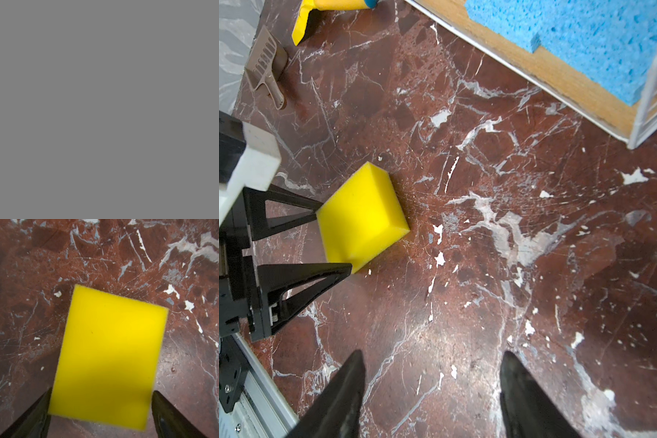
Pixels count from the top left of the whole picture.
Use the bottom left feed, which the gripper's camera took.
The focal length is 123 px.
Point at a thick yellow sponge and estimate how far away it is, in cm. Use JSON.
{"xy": [108, 355], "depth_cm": 8.6}
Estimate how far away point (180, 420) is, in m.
0.064
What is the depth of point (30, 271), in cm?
11.2
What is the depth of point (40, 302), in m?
0.112
